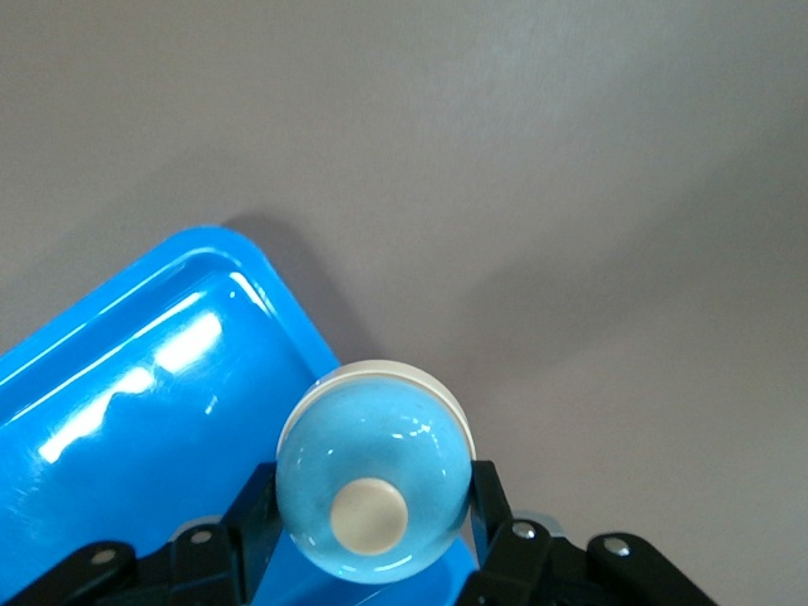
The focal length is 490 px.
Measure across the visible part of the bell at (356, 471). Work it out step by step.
Physical span ~ 5.4 cm
Edge pixels: (278, 468), (470, 476)
Apparent span = sqrt((470 - 278)**2 + (476 - 468)**2) = 192 px
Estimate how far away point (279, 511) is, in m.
0.141
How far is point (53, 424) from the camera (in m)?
0.290
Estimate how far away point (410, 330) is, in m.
0.285
